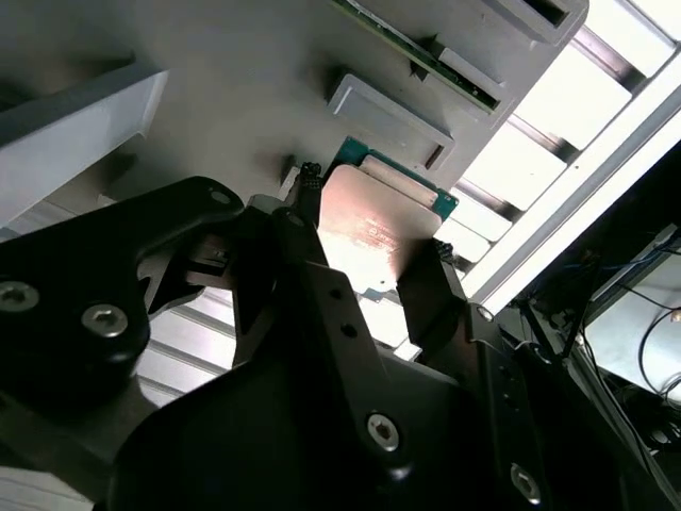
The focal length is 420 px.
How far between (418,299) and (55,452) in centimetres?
10.8

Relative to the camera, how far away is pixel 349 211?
141mm

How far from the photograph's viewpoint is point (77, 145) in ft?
0.456

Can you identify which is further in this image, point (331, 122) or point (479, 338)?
point (331, 122)

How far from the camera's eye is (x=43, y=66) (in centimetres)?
18.4

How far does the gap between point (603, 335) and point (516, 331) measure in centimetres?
24.2

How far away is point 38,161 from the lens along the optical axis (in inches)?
4.71

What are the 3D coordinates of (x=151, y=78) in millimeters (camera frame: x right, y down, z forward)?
(-79, -74, 177)

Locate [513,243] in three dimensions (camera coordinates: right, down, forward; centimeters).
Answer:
(9.8, -0.6, 23.7)

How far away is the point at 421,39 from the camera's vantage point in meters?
0.175

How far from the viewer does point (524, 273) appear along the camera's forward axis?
0.248m

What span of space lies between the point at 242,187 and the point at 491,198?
5.12 inches

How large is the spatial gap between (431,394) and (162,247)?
0.062 metres

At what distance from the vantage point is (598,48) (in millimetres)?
182

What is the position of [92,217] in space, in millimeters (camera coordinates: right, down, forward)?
(-48, -7, 82)

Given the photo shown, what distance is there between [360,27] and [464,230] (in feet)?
0.387

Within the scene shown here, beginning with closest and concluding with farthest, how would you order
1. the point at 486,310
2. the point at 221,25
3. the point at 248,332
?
the point at 248,332 → the point at 486,310 → the point at 221,25

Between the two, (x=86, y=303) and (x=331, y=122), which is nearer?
(x=86, y=303)

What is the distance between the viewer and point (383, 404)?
6.7 centimetres

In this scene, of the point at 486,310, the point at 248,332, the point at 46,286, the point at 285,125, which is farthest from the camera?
the point at 285,125

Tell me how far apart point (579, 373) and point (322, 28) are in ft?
3.726

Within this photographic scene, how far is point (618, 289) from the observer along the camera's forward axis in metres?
1.127
